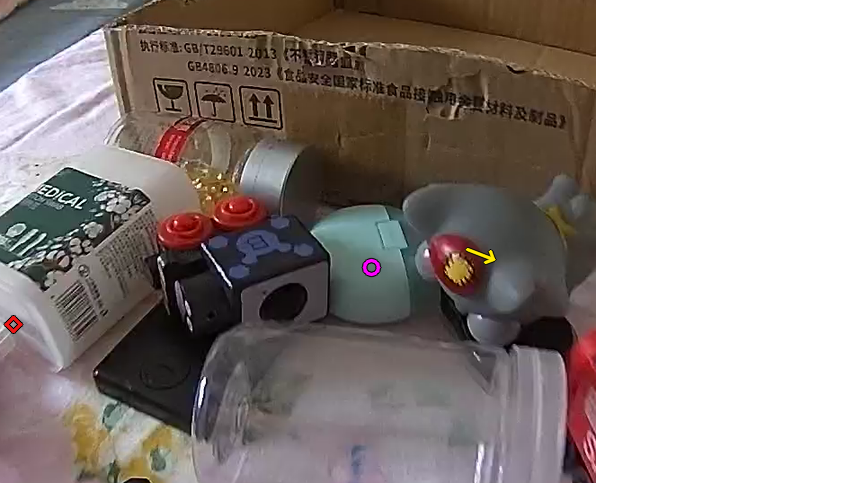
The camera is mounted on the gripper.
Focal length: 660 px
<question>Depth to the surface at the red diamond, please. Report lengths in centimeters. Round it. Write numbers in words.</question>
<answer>Twenty-three centimetres.</answer>
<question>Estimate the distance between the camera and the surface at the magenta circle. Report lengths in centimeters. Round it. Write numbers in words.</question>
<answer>Twenty-four centimetres.</answer>
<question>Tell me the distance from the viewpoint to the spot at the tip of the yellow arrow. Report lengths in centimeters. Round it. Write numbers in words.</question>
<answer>Nineteen centimetres.</answer>
